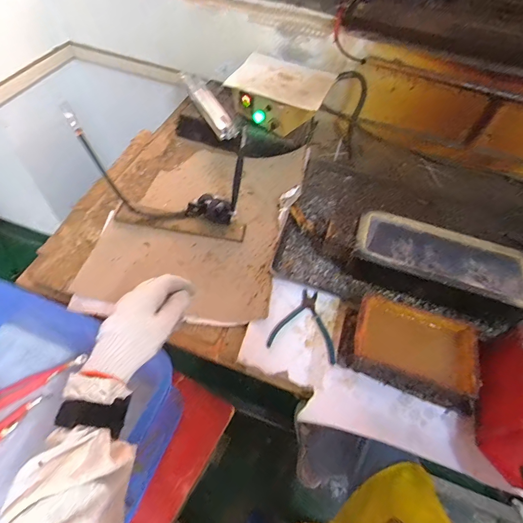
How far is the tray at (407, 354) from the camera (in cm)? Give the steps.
Edges: (341, 327), (478, 373)
True size parallel to the image plane ≈ 25.7 cm
Apparent size = √((478 - 341)² + (373 - 327)²) = 145 px
Focal length ≈ 330 px
Depth = focal length × true size / apparent size = 330 × 25.7 / 145 = 58.5 cm
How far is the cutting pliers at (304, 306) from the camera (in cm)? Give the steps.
Edges: (304, 289), (333, 365)
True size parallel to the image plane ≈ 15.7 cm
Apparent size = √((333 - 304)² + (365 - 289)²) = 81 px
Depth = focal length × true size / apparent size = 330 × 15.7 / 81 = 64.0 cm
